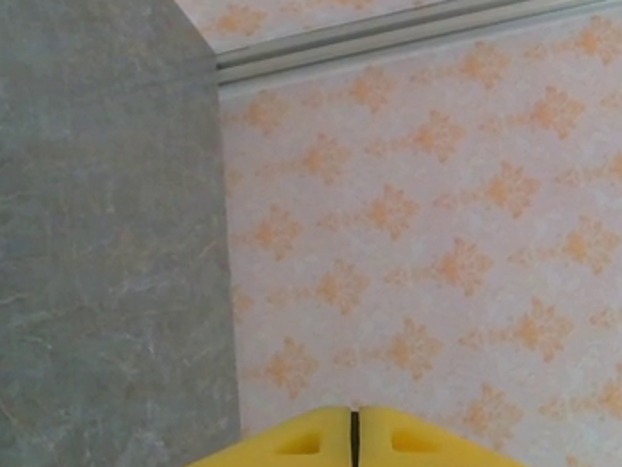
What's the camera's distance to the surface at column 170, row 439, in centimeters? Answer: 50.7 centimeters
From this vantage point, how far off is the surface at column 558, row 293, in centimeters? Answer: 66.0 centimeters
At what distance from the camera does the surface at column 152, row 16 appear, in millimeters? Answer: 602 millimeters
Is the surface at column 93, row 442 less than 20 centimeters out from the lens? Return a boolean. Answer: false
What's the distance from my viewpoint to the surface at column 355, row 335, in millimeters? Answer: 700 millimeters
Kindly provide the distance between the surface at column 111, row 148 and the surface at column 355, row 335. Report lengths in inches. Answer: 12.6 inches
